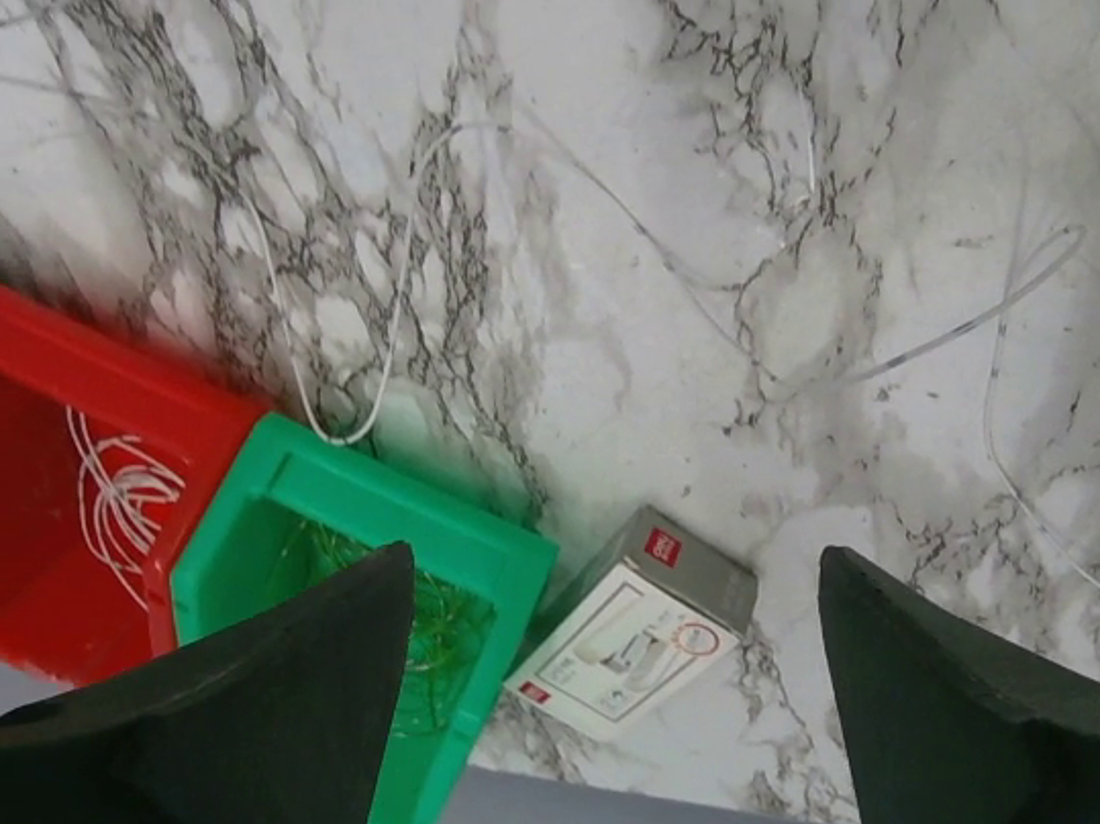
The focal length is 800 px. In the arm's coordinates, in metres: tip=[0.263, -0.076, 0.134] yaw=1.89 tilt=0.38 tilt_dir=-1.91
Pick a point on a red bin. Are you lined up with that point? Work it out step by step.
Red bin: at (66, 623)
Where the gripper would land: (751, 296)
Offset right in the image ≈ -0.307 m
Offset up in the image ≈ -0.185 m
Image right, in the arm's axes = (cos(yaw), sin(yaw)) = (cos(1.89), sin(1.89)) = (-0.314, 0.949)
Image up, in the arm's axes = (-sin(yaw), cos(yaw)) = (-0.949, -0.314)
Move = offset right * image right + offset up * image up = -0.307 * (-0.314, 0.949) + (-0.185) * (-0.949, -0.314) = (0.272, -0.233) m
Goal = tip + move = (0.263, -0.076) + (0.272, -0.233) = (0.535, -0.309) m
Distance to move = sqrt(0.272^2 + (-0.233)^2) = 0.358 m
Lined up (within 0.02 m)? 0.358 >= 0.02, so no
